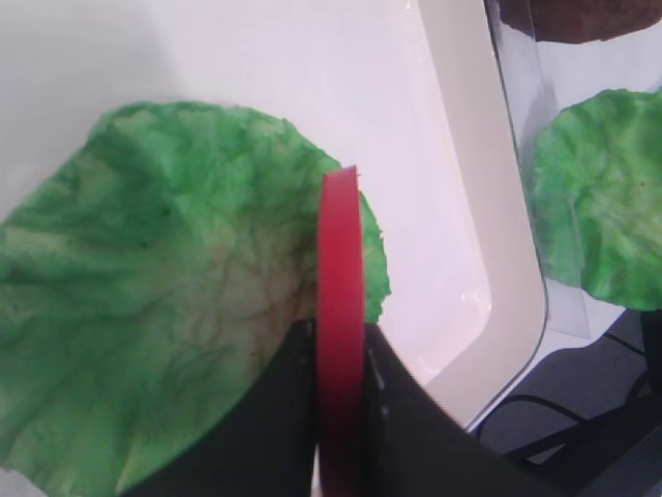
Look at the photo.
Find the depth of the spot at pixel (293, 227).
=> Around 15.5 cm
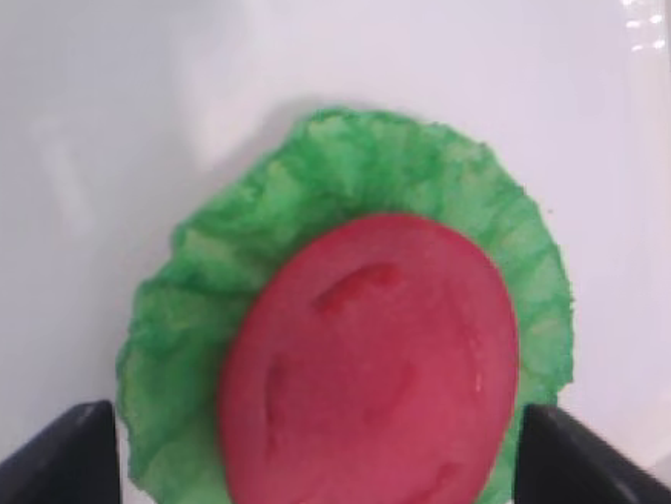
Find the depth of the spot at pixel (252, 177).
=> Around 15.2 cm
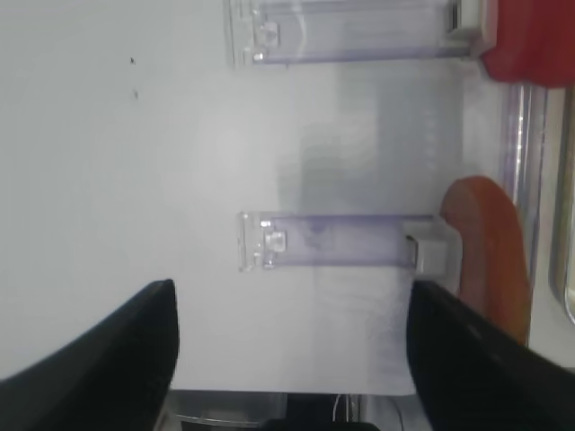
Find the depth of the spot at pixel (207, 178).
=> Around 29.1 cm
